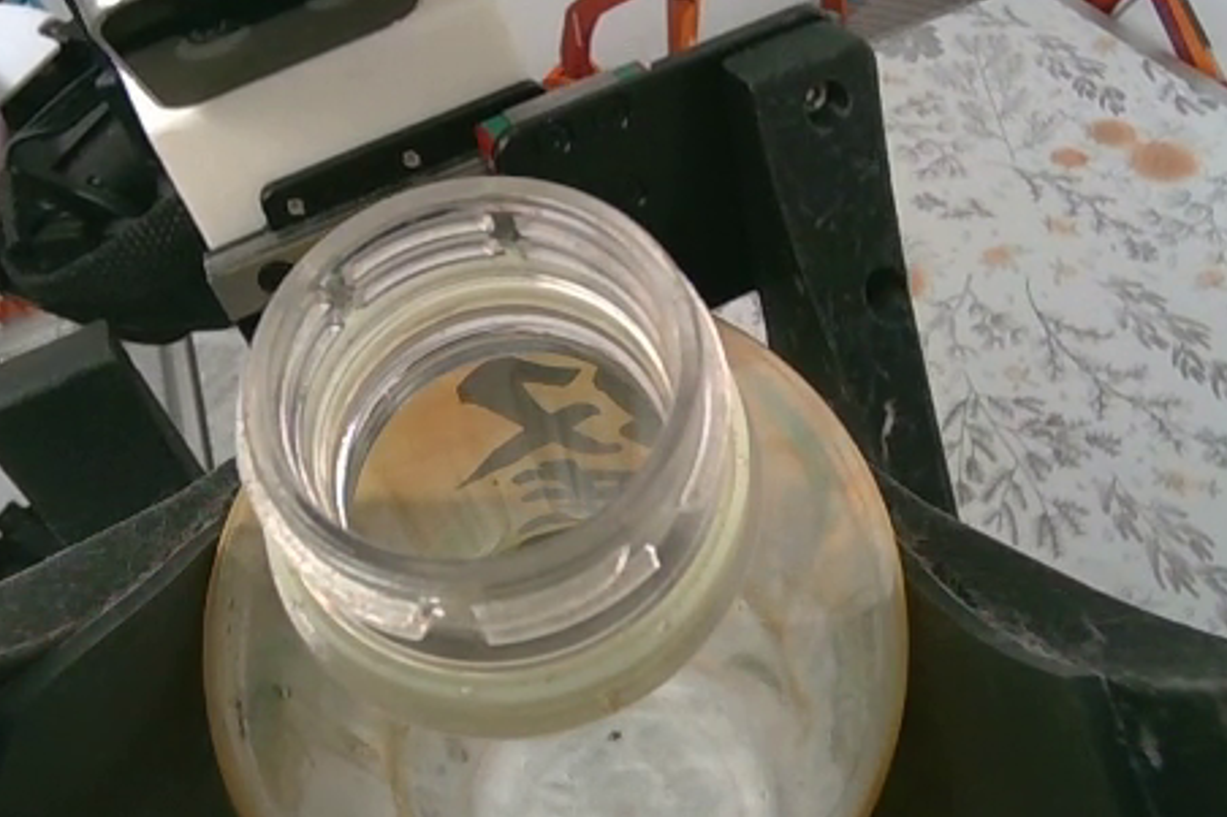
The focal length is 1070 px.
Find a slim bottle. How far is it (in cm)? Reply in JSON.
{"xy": [555, 603], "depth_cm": 7.2}
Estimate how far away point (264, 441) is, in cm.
8.7
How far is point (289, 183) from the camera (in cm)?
16.8
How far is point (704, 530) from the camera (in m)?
0.076
